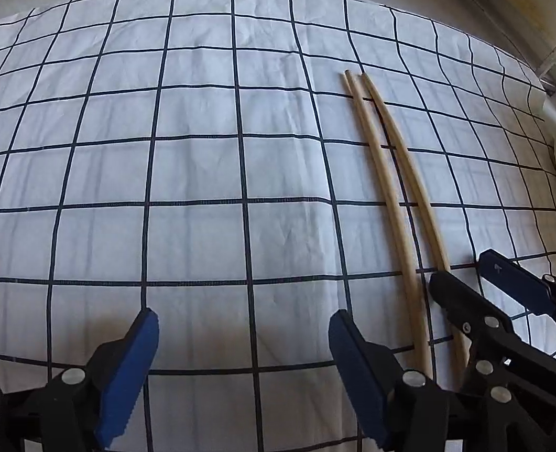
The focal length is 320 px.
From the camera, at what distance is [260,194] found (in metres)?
0.155

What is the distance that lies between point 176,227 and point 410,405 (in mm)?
118

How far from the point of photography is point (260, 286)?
13.9 centimetres

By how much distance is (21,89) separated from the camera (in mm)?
152

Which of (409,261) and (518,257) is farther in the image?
(518,257)

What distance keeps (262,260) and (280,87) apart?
11.0 cm

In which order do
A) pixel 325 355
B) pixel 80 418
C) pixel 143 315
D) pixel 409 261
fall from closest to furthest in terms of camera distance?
1. pixel 80 418
2. pixel 143 315
3. pixel 325 355
4. pixel 409 261

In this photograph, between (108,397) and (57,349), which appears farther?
(57,349)

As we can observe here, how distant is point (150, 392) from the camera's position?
11.3 cm

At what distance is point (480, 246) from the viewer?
175mm

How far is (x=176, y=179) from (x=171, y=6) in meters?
0.155

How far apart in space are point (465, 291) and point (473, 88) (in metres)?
0.219

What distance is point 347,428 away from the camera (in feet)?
0.401

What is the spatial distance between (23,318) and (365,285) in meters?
0.165

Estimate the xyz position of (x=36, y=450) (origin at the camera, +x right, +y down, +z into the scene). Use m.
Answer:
(-0.106, 0.103, 0.087)

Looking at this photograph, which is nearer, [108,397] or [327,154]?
[108,397]

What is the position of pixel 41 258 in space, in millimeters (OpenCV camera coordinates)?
(-112, 15, 122)

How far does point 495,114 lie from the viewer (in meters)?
0.238

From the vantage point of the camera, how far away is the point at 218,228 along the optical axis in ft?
0.477

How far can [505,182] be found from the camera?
0.204 metres

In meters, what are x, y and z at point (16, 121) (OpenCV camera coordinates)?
(-0.161, -0.068, 0.144)

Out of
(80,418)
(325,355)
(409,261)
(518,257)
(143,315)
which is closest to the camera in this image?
(80,418)

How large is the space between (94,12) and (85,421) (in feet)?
0.890
